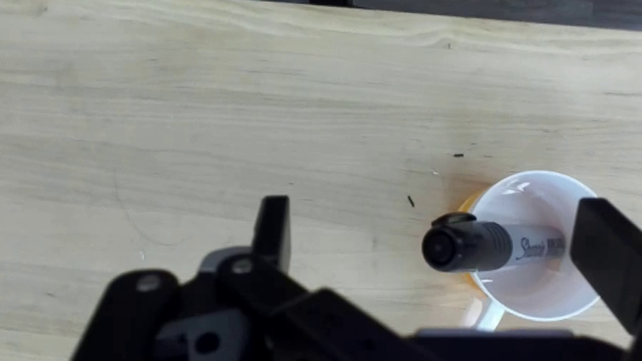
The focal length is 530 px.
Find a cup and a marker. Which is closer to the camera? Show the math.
Cup: pixel (541, 291), depth ≈ 26.9 cm
Marker: pixel (467, 246), depth ≈ 21.1 cm
Compare the depths: 21.1 < 26.9
Closer: marker
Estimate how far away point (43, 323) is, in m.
0.34
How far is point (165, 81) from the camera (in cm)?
36.0
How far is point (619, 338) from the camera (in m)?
0.33
